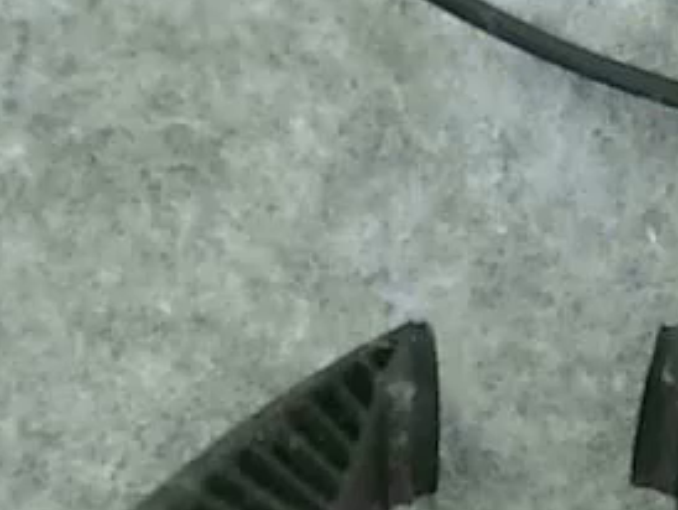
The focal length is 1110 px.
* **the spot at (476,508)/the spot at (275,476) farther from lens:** the spot at (476,508)
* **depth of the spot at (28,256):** 12 centimetres
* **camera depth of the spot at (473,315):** 13 centimetres
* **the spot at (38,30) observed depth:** 12 centimetres
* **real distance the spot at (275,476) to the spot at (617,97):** 6 centimetres
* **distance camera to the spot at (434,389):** 12 centimetres
